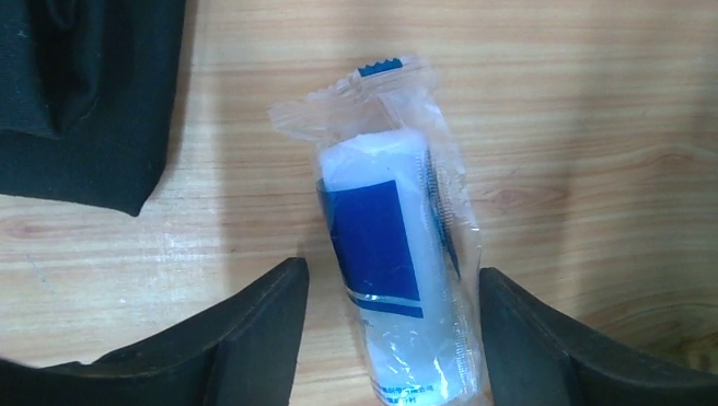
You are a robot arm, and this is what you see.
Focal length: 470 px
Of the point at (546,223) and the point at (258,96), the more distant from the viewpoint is the point at (546,223).
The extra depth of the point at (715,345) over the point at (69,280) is four centimetres.
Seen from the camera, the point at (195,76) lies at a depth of thirteen centimetres.
